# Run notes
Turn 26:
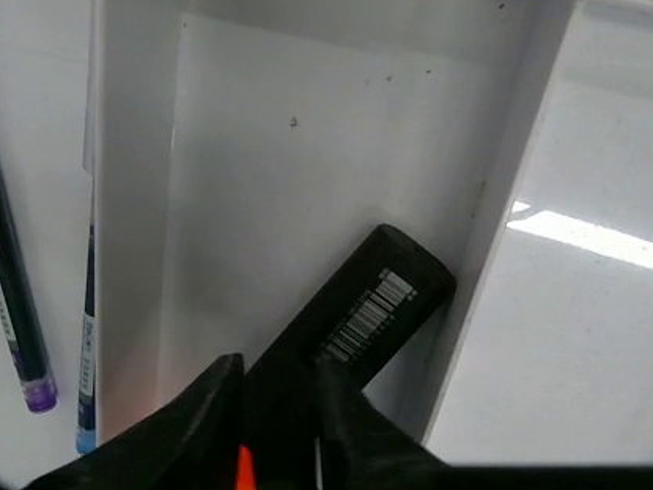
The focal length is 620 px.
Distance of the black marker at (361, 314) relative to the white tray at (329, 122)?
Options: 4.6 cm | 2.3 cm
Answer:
4.6 cm
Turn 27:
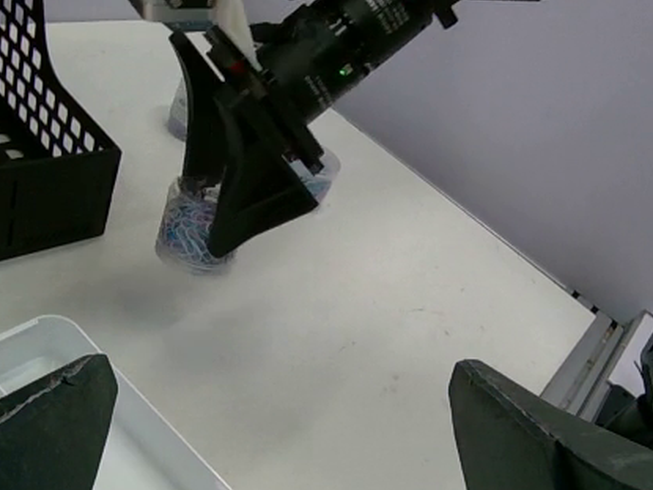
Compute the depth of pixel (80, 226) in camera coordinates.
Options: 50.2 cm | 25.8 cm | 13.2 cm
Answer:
50.2 cm
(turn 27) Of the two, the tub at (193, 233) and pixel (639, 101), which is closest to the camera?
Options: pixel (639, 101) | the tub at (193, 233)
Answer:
the tub at (193, 233)
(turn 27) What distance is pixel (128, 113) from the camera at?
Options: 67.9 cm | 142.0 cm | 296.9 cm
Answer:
67.9 cm
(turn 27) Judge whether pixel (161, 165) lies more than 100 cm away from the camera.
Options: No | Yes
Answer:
No
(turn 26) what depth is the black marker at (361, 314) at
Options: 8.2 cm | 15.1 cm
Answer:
15.1 cm
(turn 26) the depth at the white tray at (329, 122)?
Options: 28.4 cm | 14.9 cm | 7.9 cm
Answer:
14.9 cm
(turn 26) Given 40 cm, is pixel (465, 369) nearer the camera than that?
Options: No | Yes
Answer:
Yes
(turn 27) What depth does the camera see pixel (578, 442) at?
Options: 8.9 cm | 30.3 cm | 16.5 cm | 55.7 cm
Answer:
8.9 cm
